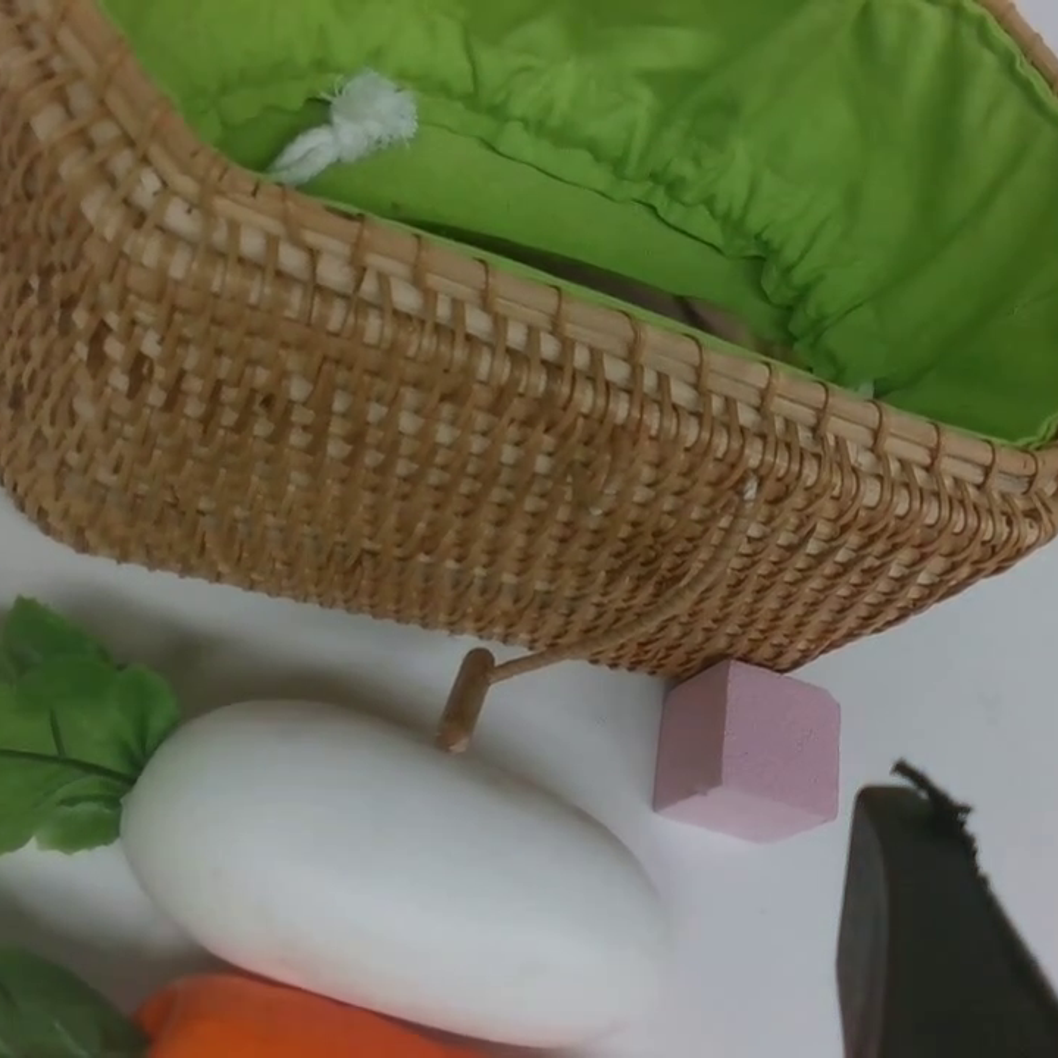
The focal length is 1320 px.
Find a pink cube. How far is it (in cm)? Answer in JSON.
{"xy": [751, 748], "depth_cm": 34.2}
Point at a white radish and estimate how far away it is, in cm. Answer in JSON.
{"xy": [391, 869], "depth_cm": 27.0}
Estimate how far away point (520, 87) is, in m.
0.385
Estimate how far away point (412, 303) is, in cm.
23.2
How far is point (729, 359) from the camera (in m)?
0.256
